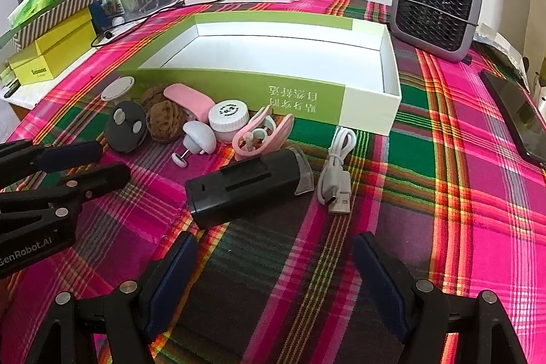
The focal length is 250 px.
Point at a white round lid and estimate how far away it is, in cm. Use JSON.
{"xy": [229, 115], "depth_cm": 15.8}
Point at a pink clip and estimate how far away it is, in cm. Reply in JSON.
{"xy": [260, 128], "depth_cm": 15.7}
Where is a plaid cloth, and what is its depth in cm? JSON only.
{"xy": [276, 335], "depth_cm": 9.6}
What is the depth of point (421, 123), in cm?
17.3
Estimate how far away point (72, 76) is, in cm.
30.0
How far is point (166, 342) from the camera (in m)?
0.093
